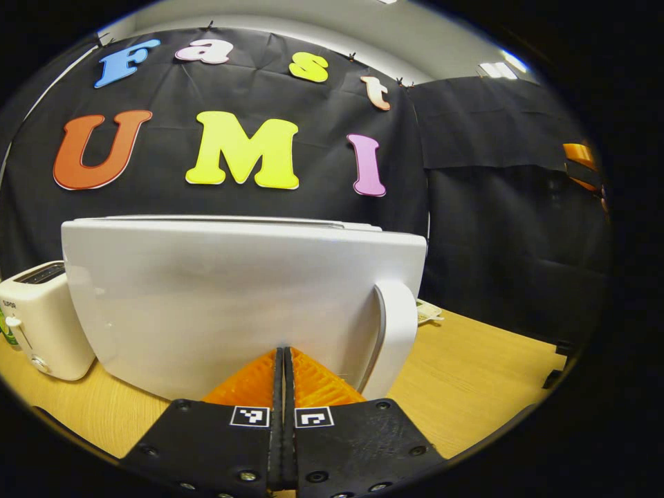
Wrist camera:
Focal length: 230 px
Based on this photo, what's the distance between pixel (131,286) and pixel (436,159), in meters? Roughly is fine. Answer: Somewhere around 1.30 meters.
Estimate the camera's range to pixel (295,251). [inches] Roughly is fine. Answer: Somewhere near 5 inches.
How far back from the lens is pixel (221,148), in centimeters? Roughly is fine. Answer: About 54 centimeters from the camera.
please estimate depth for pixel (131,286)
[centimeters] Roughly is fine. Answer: Maybe 10 centimeters.
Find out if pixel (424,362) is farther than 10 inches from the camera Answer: Yes
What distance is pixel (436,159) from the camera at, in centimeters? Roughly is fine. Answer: Its depth is about 102 centimeters.
